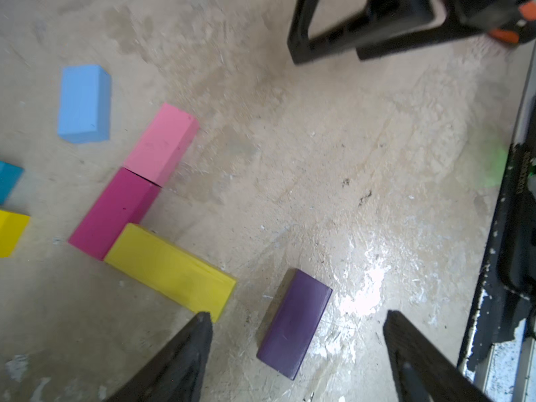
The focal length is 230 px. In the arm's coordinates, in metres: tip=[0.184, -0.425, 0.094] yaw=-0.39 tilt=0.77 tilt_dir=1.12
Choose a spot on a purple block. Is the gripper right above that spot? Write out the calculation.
Purple block: pixel (293, 327)
Going straight down, the gripper lands at: (296, 303)
Offset right in the image: about -0.002 m
Offset up in the image: about -0.015 m
Image right, in the arm's axes = (cos(yaw), sin(yaw)) = (cos(-0.39), sin(-0.39)) = (0.925, -0.380)
Image up, in the arm's axes = (-sin(yaw), cos(yaw)) = (0.380, 0.925)
Move = offset right * image right + offset up * image up = -0.002 * (0.925, -0.380) + (-0.015) * (0.380, 0.925) = (-0.008, -0.013) m
New position = tip + move = (0.184, -0.425) + (-0.008, -0.013) = (0.176, -0.438) m
Distance to move = sqrt((-0.008)^2 + (-0.013)^2) = 0.015 m
Lined up (within 0.02 m)? 0.015 < 0.02, so yes
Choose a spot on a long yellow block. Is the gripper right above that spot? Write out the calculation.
Long yellow block: pixel (170, 267)
Going straight down, the gripper lands at: (296, 303)
Offset right in the image: about -0.089 m
Offset up in the image: about 0.023 m
Image right, in the arm's axes = (cos(yaw), sin(yaw)) = (cos(-0.39), sin(-0.39)) = (0.925, -0.380)
Image up, in the arm's axes = (-sin(yaw), cos(yaw)) = (0.380, 0.925)
Move = offset right * image right + offset up * image up = -0.089 * (0.925, -0.380) + 0.023 * (0.380, 0.925) = (-0.074, 0.055) m
New position = tip + move = (0.184, -0.425) + (-0.074, 0.055) = (0.110, -0.370) m
Distance to move = sqrt((-0.074)^2 + 0.055^2) = 0.092 m
Lined up (within 0.02 m)? 0.092 >= 0.02, so no
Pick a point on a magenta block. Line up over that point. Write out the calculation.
Magenta block: pixel (115, 212)
Going straight down, the gripper lands at: (296, 303)
Offset right in the image: about -0.132 m
Offset up in the image: about 0.059 m
Image right, in the arm's axes = (cos(yaw), sin(yaw)) = (cos(-0.39), sin(-0.39)) = (0.925, -0.380)
Image up, in the arm's axes = (-sin(yaw), cos(yaw)) = (0.380, 0.925)
Move = offset right * image right + offset up * image up = -0.132 * (0.925, -0.380) + 0.059 * (0.380, 0.925) = (-0.100, 0.105) m
New position = tip + move = (0.184, -0.425) + (-0.100, 0.105) = (0.084, -0.320) m
Distance to move = sqrt((-0.100)^2 + 0.105^2) = 0.145 m
Lined up to begin with (within 0.02 m)? 0.145 >= 0.02, so no
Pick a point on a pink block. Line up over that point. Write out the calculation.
Pink block: pixel (162, 143)
Going straight down, the gripper lands at: (296, 303)
Offset right in the image: about -0.107 m
Offset up in the image: about 0.112 m
Image right, in the arm's axes = (cos(yaw), sin(yaw)) = (cos(-0.39), sin(-0.39)) = (0.925, -0.380)
Image up, in the arm's axes = (-sin(yaw), cos(yaw)) = (0.380, 0.925)
Move = offset right * image right + offset up * image up = -0.107 * (0.925, -0.380) + 0.112 * (0.380, 0.925) = (-0.056, 0.144) m
New position = tip + move = (0.184, -0.425) + (-0.056, 0.144) = (0.128, -0.281) m
Distance to move = sqrt((-0.056)^2 + 0.144^2) = 0.155 m
Lined up to begin with (within 0.02 m)? 0.155 >= 0.02, so no
